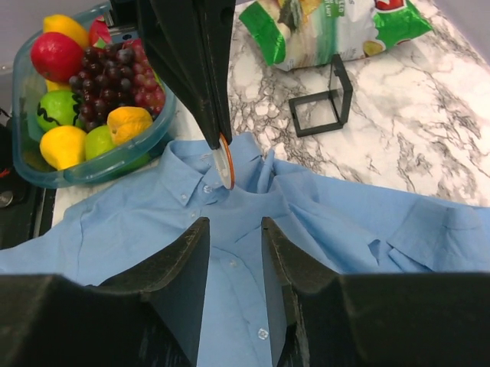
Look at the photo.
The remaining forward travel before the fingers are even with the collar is 20.9 centimeters.
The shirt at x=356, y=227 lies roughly 18.7 centimeters from the fingertips.
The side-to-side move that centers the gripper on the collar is 7.6 centimeters left.
